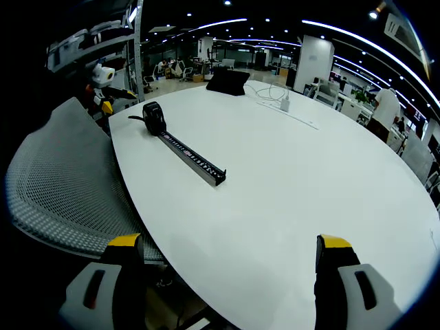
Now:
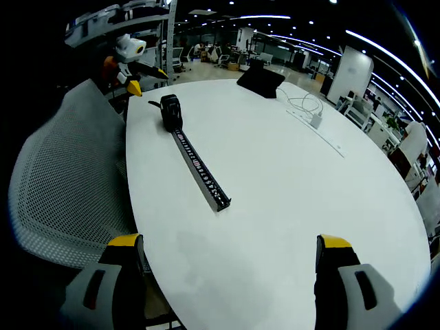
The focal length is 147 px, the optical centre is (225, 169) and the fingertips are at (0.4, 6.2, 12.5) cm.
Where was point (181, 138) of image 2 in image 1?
[168, 137]
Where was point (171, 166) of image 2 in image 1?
[163, 160]
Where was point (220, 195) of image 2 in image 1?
[215, 171]
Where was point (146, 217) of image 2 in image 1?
[147, 207]
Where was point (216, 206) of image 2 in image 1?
[214, 181]
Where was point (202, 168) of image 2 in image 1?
[193, 155]
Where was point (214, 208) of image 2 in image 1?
[212, 183]
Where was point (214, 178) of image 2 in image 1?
[206, 159]
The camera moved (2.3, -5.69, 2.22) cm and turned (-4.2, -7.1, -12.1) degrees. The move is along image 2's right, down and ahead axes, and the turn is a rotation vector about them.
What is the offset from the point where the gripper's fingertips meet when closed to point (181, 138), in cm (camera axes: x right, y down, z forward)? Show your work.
Same point in image 1: (168, 137)
Lens distortion: too large to triangulate
Estimated depth ≈ 32.2 cm
Right of the camera ≈ -9.9 cm
Down from the camera ≈ -7.1 cm
Offset = (right, down, depth) - fingertips = (-9.9, -7.1, 32.2) - (0.4, 6.2, 12.5) = (-10.3, -13.3, 19.7) cm
Between the fingers? no
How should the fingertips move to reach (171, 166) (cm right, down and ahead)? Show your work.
Same point in image 1: (163, 160)
Lens distortion: small
Without the rotation = (163, 160) rotated by (4.2, 7.1, 12.1) degrees = (187, 139)
Shift in y = 139 - 166 = -27 px
Pixels from centre = 139 - 169 = -30 px
Depth = (focal length * move down - pixels from centre * move ahead) / shift = (147 * (-5.69) - (-30) * 2.22) / (-27) = (-836.43 - (-66.6)) / (-27) = -769.83 / (-27) = 28.5 cm
Right of the camera ≈ -10.9 cm
Down from the camera ≈ -0.6 cm
Offset = (right, down, depth) - fingertips = (-10.9, -0.6, 28.5) - (0.4, 6.2, 12.5) = (-11.3, -6.8, 16.0) cm
Between the fingers? no
